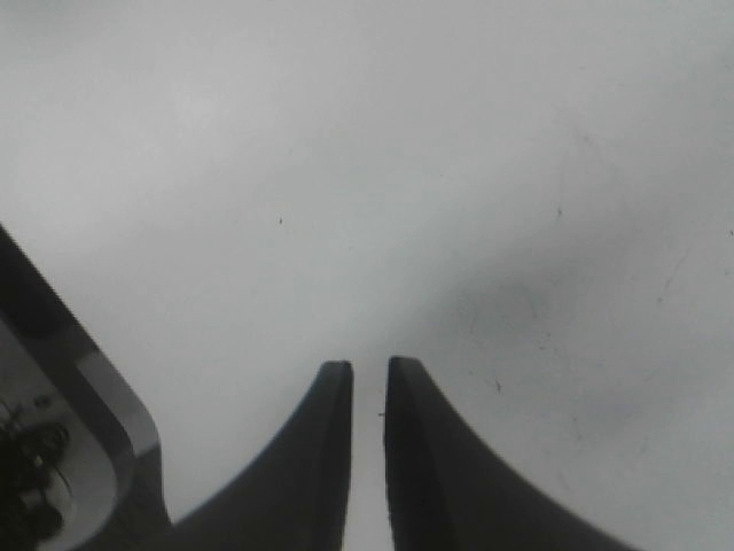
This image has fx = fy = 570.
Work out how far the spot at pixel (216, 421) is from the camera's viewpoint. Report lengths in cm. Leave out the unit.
26.4
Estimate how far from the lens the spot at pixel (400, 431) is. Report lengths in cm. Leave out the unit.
9.3
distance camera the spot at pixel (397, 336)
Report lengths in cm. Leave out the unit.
25.7
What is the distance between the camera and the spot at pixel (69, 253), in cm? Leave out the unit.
25.2
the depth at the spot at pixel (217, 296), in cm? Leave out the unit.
25.5
